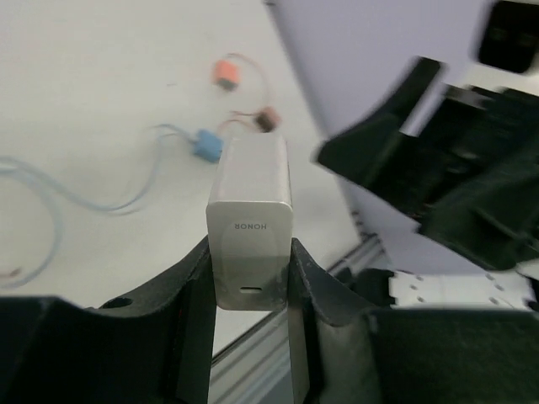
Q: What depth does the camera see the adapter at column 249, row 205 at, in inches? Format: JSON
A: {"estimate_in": 4.3}
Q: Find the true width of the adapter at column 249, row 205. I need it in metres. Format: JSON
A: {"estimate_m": 0.029}
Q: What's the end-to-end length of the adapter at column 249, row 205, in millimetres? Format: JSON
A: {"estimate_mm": 76}
